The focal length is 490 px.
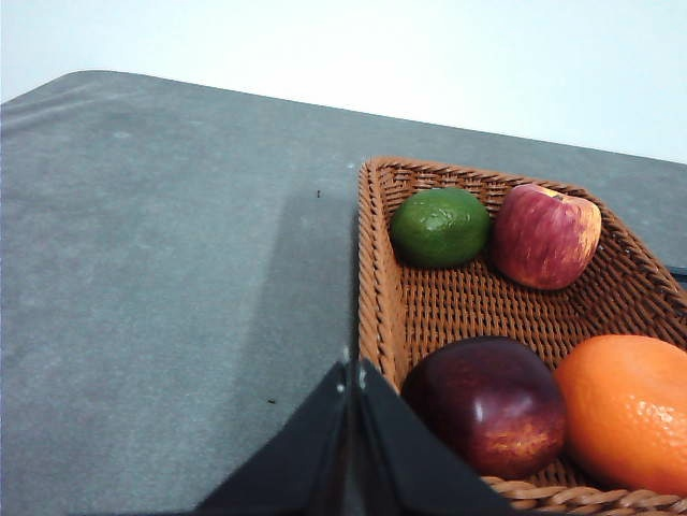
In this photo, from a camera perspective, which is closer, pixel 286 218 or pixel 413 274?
pixel 413 274

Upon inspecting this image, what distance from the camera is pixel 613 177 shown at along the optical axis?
0.651m

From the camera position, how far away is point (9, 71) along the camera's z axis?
2.248 ft

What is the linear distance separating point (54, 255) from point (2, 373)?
0.106 metres

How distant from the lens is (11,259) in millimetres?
318

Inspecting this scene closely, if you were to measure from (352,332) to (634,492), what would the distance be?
0.580 feet

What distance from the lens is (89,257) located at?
0.333m

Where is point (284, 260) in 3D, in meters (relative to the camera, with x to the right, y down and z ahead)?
(-0.055, 0.002, 0.367)

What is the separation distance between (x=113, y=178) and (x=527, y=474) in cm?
39.8

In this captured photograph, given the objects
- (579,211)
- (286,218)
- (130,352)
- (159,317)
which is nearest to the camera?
(130,352)

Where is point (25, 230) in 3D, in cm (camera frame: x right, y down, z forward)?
(-23.4, -1.9, 34.6)

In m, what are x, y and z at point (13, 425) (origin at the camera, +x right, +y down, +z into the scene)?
(-0.157, 0.076, 0.222)

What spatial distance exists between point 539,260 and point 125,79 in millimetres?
609

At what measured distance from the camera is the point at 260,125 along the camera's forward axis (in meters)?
0.604

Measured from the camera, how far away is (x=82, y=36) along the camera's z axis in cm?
65.8

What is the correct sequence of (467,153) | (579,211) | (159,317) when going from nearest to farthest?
1. (159,317)
2. (579,211)
3. (467,153)

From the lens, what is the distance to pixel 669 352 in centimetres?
22.5

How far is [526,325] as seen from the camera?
1.074 feet

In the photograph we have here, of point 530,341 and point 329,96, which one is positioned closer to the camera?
point 530,341

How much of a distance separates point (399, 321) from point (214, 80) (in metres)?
0.544

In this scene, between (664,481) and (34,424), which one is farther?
(34,424)

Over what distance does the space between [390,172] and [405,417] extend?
12.40 inches

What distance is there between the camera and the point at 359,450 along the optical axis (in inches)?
4.43
